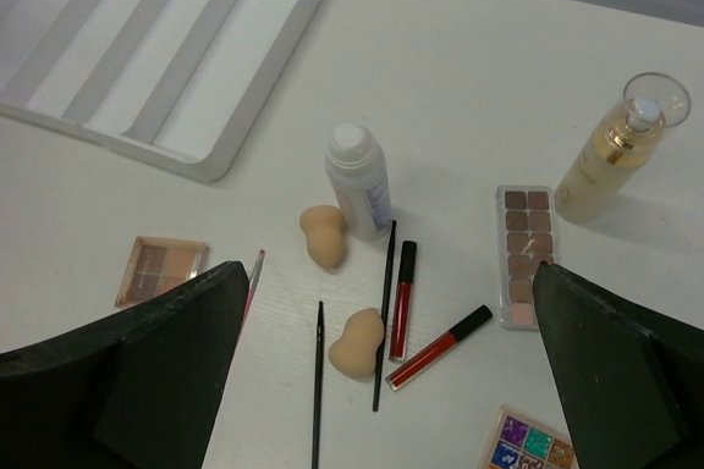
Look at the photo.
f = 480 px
Which way should the colourful palette at (528,462) slide to get farther from the centre of the photo, left or right?
right

From the camera's view, which side of the brown palette at (526,207) should you push, right or left, to slide it toward the black pencil at (392,237)?
right

Which way, left or right, is the wrong direction to pan the camera to centre the brown palette at (526,207)?
left

Pushing the black pencil at (392,237) away from the colourful palette at (528,462): right or left, camera view?
left

